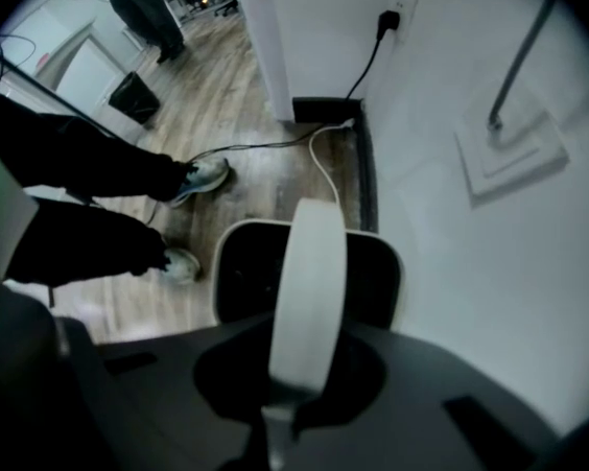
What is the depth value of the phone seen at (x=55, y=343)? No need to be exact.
I don't see a phone.
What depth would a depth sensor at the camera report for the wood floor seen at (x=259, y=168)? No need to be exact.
roughly 46 centimeters
